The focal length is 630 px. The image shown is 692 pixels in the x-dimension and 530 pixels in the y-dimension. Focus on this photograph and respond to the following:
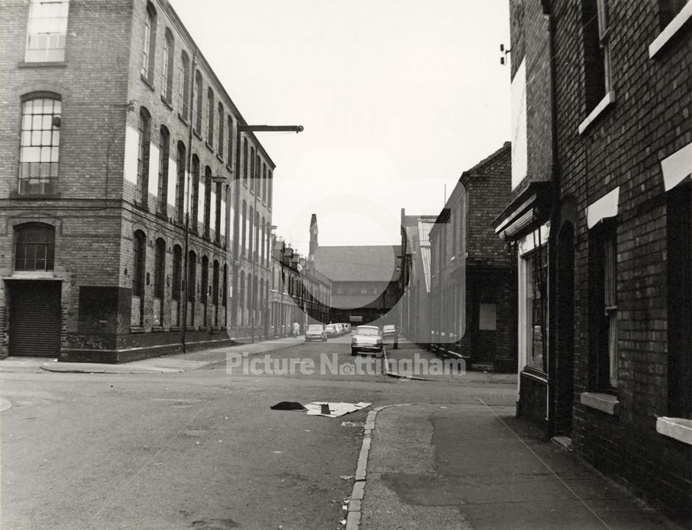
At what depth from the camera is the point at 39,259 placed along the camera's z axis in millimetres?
20422

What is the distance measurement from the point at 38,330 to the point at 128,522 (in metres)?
17.3

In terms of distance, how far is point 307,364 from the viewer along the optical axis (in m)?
23.8

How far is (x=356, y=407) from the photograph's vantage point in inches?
492

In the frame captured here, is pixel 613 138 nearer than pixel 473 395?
Yes

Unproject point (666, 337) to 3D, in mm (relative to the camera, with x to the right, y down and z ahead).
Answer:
(2573, 583, 5027)

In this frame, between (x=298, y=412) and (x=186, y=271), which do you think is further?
(x=186, y=271)

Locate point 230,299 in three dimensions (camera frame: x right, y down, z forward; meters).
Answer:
(-6.64, 1.99, 36.12)

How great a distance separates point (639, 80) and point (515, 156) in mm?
6424

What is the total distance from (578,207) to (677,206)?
2.54 m

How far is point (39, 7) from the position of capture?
21031 mm

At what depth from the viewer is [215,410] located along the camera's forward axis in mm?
11375

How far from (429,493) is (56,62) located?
19948mm

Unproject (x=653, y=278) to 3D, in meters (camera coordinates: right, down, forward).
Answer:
(2.59, 0.11, 5.29)

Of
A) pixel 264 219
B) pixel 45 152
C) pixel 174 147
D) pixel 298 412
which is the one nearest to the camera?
pixel 298 412

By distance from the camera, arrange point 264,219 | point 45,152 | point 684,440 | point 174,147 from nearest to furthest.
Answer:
point 684,440, point 45,152, point 174,147, point 264,219

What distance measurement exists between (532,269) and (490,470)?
4317mm

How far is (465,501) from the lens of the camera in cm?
584

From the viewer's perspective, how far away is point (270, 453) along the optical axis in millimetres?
7980

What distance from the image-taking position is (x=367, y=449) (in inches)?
324

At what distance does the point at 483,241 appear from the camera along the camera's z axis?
21234mm

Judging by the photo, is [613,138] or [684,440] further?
[613,138]

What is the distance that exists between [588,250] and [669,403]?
93.9 inches
